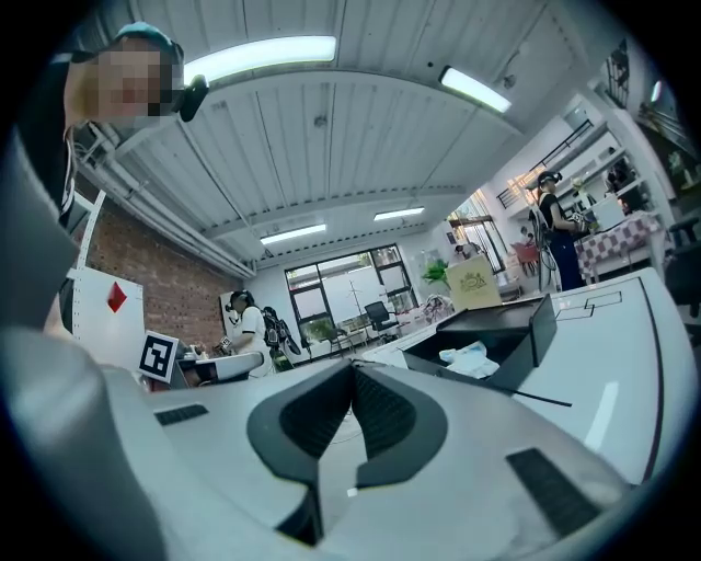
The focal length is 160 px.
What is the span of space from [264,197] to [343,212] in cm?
160.0

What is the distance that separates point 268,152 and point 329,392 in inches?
91.54

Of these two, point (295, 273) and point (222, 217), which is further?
point (295, 273)

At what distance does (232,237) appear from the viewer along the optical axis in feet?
9.21

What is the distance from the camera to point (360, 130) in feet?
5.37

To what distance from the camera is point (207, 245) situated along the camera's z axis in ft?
7.17

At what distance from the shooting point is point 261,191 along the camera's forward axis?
207.9 centimetres

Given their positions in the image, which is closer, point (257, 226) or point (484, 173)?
point (257, 226)

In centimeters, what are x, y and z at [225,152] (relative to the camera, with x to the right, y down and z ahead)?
(-140.0, -136.9, 130.6)

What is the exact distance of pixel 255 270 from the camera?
4.03m

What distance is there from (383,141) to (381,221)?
95.48 inches

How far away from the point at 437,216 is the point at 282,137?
4.59 metres

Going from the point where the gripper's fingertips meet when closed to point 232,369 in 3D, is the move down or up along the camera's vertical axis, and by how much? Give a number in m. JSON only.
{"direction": "down", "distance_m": 0.090}

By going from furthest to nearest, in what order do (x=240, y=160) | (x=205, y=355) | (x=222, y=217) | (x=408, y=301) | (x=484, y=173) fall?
(x=408, y=301)
(x=484, y=173)
(x=222, y=217)
(x=205, y=355)
(x=240, y=160)

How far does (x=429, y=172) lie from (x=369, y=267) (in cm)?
283.8

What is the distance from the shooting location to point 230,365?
199 mm

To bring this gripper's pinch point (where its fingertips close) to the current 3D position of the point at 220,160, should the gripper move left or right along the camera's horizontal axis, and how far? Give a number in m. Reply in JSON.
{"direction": "left", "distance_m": 1.491}

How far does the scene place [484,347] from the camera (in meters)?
0.27

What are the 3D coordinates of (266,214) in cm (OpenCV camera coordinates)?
(-142.0, -103.8, 251.4)

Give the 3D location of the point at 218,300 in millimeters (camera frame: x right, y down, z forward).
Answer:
(-2566, 490, 2675)

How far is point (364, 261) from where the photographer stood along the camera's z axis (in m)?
4.70

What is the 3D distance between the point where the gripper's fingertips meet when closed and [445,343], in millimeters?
392

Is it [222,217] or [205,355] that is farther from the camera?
[222,217]

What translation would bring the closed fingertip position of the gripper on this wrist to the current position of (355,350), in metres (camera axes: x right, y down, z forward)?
(0.117, 1.721, 3.609)

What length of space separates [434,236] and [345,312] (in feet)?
11.93

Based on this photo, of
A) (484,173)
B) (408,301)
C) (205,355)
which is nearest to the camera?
(205,355)

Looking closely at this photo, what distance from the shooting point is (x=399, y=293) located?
4.61 m
